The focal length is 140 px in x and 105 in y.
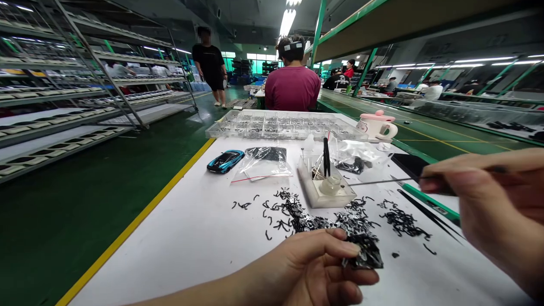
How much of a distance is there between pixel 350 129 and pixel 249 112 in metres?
0.455

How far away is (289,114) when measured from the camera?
2.169 ft

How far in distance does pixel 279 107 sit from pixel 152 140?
175.2 centimetres

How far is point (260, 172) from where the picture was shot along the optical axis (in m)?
0.291

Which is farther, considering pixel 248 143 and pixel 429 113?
pixel 429 113

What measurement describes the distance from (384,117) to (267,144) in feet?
1.362

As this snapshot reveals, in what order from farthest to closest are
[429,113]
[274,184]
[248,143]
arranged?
[429,113]
[248,143]
[274,184]

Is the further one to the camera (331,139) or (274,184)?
(331,139)

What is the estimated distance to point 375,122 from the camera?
0.450 meters

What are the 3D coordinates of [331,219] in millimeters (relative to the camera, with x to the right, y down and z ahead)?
(90, 133, 204)

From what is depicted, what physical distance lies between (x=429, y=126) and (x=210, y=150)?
3.567 feet

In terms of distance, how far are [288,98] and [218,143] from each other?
2.612 feet

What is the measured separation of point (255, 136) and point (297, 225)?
0.330m

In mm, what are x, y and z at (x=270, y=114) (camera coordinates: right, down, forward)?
(-5, -242, 652)

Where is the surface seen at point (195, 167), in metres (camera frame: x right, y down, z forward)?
(-0.164, 0.041, 0.306)

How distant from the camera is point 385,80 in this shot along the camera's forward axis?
19.958 ft

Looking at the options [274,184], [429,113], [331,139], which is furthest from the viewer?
[429,113]

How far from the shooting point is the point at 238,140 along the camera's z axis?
432 mm

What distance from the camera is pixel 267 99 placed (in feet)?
3.630

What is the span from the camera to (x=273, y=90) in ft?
3.285

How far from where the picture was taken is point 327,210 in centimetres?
21.9

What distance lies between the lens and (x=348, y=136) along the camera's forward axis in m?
0.451
